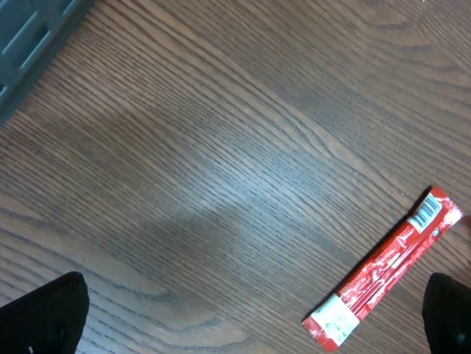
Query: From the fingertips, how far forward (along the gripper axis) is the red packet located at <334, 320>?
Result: roughly 3.8in
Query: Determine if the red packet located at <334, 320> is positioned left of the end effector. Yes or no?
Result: no
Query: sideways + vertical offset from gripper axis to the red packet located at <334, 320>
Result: 2.5in to the right; 5.0in down
